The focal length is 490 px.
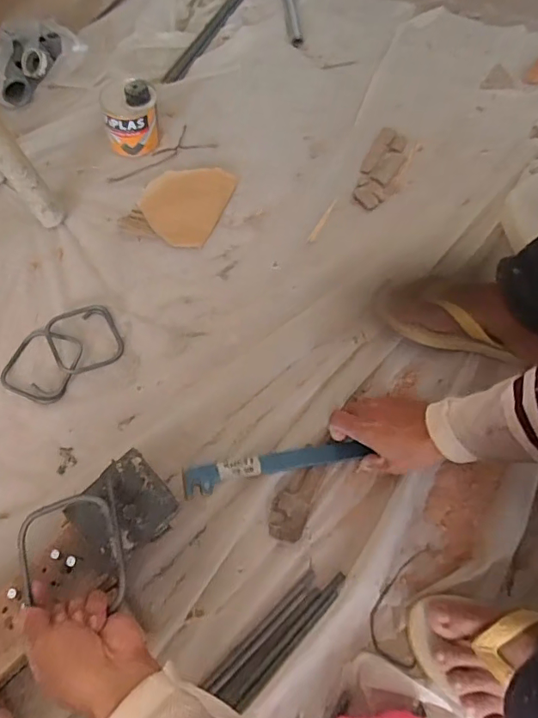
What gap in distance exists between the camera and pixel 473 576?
610 mm

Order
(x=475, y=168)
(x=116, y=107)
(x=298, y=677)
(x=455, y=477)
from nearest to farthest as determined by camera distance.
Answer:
(x=298, y=677)
(x=455, y=477)
(x=116, y=107)
(x=475, y=168)

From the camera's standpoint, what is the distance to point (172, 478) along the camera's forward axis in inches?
24.08

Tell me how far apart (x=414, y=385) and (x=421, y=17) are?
0.842m

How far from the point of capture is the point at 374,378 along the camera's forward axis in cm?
69.8

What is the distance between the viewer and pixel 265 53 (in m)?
0.958

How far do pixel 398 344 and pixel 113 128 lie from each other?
568 millimetres

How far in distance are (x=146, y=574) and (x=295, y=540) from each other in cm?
17.1

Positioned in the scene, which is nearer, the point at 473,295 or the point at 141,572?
the point at 141,572

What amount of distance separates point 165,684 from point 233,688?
0.663 ft

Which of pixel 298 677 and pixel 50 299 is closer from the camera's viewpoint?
pixel 298 677

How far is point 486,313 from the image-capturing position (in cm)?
69.6

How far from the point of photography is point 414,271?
76.8 centimetres

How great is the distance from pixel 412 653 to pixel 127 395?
42.1 centimetres

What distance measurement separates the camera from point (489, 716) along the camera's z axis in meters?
0.546

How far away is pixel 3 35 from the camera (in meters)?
0.798

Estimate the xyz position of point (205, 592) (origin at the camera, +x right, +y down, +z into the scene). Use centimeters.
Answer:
(-7.6, 25.3, 56.6)

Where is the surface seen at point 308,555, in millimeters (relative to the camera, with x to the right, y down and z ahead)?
(38, 218, 602)

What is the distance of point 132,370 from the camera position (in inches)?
25.88

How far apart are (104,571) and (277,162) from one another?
692 mm

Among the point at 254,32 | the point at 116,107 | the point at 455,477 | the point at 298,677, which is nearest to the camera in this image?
the point at 298,677

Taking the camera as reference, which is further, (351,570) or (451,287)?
(451,287)

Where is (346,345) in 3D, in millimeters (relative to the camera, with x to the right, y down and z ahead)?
(101, -25, 709)
